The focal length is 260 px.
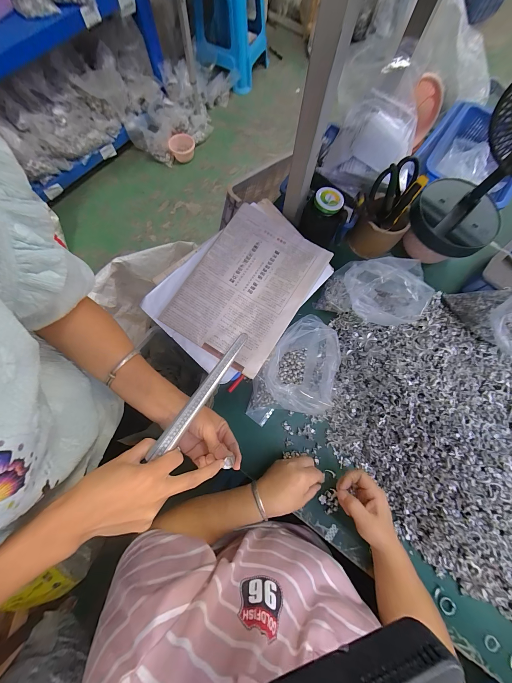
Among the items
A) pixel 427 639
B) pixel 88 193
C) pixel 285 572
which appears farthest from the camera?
pixel 88 193

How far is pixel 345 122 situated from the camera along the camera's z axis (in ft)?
1.769

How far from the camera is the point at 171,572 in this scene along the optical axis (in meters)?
0.306

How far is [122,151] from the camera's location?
1625 millimetres

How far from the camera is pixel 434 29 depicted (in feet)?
2.077

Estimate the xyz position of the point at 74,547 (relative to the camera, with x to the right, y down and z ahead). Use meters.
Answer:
(-0.169, 0.192, 0.240)

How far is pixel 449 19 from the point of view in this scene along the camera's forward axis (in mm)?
621

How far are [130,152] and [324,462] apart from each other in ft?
6.728

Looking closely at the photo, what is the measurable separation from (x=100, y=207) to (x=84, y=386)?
1.647m

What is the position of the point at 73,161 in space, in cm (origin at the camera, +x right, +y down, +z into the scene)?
(-103.0, -101.7, 146.1)

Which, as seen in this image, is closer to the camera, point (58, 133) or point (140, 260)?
point (140, 260)

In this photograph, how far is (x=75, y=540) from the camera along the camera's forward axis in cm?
24.0

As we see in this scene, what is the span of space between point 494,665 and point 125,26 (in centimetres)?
270.2

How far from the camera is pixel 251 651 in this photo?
0.256 m

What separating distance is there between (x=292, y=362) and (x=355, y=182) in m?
0.402

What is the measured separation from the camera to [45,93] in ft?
4.467

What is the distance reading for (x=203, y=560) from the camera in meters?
0.325

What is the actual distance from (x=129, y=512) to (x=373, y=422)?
39.1 centimetres

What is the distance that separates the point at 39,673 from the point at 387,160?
152.2 cm

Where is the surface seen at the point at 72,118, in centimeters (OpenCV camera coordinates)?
(-99.5, -120.9, 140.4)

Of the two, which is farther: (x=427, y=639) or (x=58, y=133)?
(x=58, y=133)

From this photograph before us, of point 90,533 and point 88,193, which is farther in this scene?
point 88,193

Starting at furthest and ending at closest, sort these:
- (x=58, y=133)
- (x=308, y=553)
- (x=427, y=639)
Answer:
(x=58, y=133) → (x=308, y=553) → (x=427, y=639)
